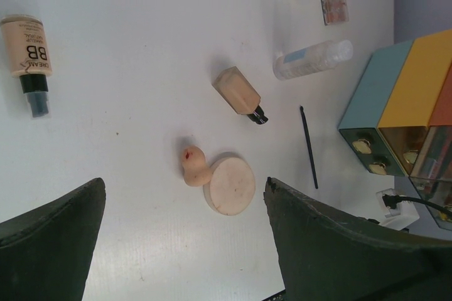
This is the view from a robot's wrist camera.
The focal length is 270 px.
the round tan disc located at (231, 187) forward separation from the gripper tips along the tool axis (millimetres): 133
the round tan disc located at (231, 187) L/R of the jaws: right
